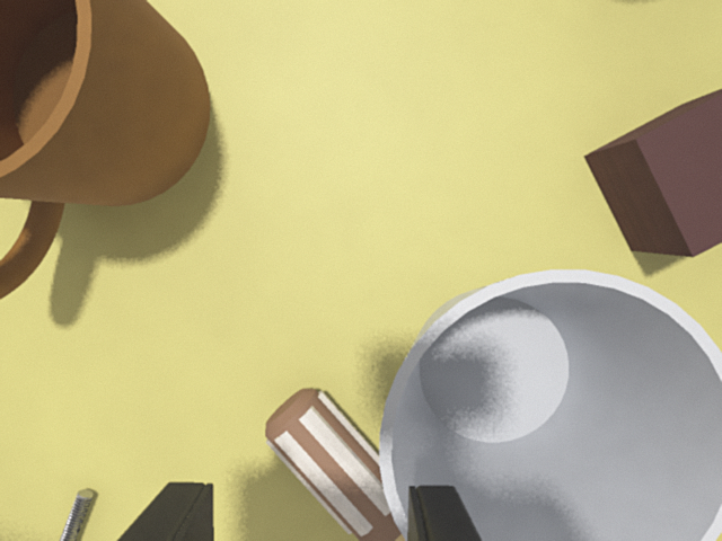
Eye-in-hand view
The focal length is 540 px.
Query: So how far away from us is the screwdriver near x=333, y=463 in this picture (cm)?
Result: 18.7 centimeters
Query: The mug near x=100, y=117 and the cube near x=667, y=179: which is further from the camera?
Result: the cube
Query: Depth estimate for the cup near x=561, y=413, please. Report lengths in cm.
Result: 20.1 centimeters
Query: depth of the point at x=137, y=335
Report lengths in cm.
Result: 21.0 centimeters
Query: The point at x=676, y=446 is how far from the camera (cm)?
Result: 14.9 centimeters
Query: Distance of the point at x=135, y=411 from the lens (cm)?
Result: 21.2 centimeters
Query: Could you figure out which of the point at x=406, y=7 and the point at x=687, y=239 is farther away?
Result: the point at x=406, y=7
